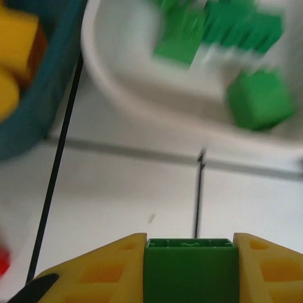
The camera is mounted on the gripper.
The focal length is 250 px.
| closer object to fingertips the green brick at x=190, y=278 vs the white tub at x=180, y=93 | The green brick |
